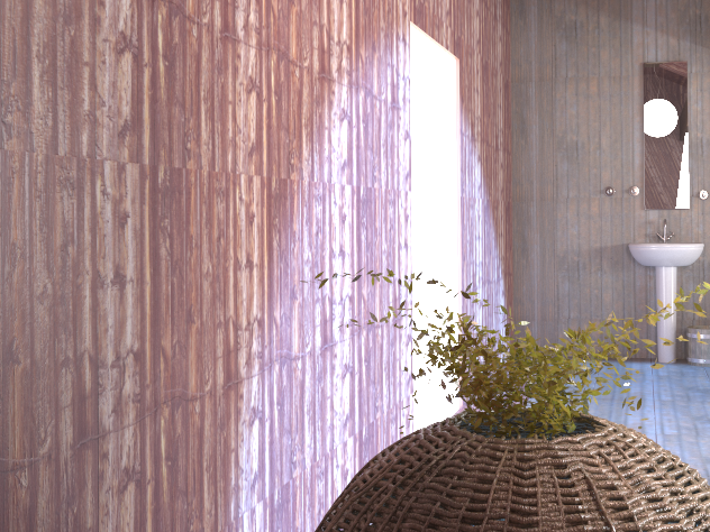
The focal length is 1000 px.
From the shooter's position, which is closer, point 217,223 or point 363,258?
point 217,223

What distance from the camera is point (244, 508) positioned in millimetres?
3011

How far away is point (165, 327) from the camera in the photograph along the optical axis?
2.53m

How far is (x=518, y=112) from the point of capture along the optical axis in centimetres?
821

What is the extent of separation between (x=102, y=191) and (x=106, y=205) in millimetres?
35

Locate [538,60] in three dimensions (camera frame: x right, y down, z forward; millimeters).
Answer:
(1529, -1718, 8142)

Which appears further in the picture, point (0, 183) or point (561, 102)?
point (561, 102)

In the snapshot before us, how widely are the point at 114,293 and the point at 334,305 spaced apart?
1575mm

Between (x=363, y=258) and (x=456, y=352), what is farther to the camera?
(x=363, y=258)

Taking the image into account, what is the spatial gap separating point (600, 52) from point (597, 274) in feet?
6.02

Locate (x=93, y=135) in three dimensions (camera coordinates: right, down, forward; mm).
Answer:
(-566, -286, 2204)

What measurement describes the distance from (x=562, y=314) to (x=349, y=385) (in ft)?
14.9

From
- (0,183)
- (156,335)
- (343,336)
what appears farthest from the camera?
(343,336)

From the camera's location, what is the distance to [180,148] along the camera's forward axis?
259 cm

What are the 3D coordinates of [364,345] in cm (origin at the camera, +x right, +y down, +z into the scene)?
(4, 33, 418)

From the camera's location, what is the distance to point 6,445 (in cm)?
194

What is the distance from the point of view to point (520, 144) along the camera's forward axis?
8.21 metres

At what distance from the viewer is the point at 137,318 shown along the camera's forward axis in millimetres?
2397

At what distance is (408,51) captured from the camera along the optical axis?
16.0 ft

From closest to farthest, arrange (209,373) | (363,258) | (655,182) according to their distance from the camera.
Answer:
(209,373) < (363,258) < (655,182)

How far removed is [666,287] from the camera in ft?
25.2

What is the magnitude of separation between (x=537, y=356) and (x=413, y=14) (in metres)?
3.52

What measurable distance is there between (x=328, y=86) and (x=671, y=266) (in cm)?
478
